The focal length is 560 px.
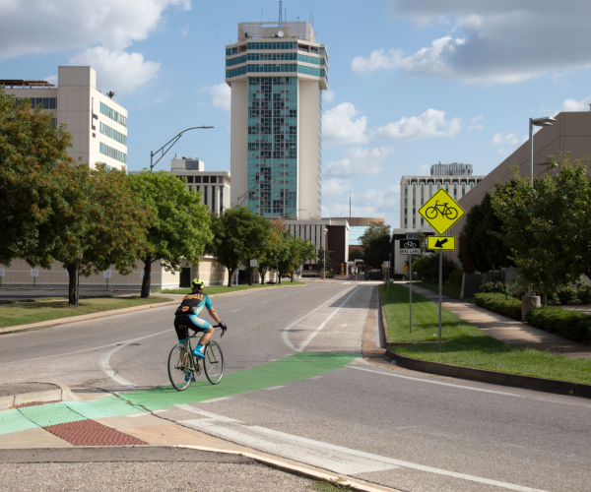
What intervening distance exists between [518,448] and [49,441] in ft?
16.1

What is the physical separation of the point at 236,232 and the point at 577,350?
4554 centimetres

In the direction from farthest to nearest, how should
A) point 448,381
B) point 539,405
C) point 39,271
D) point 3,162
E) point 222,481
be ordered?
point 39,271, point 3,162, point 448,381, point 539,405, point 222,481

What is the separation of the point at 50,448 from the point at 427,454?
3771 mm

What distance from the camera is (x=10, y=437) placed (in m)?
5.97

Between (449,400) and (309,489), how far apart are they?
4.41m

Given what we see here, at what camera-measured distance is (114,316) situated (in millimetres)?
25641

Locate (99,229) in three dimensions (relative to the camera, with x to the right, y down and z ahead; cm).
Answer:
(-924, -77, 2641)

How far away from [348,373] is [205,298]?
341cm

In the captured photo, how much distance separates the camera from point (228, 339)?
16.2 metres

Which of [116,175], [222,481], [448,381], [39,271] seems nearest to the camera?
[222,481]

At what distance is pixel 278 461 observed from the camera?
201 inches

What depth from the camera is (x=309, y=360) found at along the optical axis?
41.2 ft

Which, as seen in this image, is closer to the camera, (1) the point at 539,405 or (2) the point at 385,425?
(2) the point at 385,425

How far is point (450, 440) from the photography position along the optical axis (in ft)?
20.3

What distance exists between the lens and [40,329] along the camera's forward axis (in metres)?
20.2

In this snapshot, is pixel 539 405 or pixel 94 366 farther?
pixel 94 366

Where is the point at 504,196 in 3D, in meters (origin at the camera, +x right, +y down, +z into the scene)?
(6.88, -1.64, 18.38)

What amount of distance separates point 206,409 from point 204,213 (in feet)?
98.7

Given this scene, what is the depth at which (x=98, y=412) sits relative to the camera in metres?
7.28

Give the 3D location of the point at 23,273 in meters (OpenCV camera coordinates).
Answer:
(-24.36, 2.42, 50.00)

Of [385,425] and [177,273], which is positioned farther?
[177,273]

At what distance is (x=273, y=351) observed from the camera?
45.8 feet
